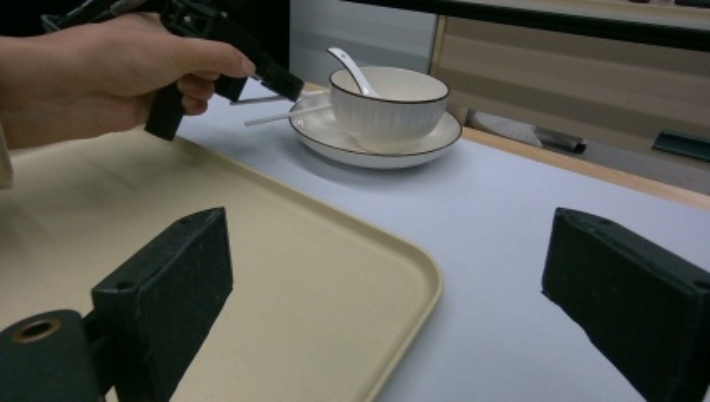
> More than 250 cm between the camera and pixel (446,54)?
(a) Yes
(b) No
b
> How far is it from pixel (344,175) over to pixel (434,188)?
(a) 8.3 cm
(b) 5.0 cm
a
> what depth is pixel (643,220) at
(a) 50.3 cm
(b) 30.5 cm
b
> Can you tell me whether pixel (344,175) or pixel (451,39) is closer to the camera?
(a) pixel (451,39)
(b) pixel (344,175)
b
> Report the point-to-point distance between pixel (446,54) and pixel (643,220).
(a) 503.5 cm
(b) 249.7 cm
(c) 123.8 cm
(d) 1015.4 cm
c
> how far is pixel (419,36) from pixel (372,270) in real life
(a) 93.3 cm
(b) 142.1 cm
b
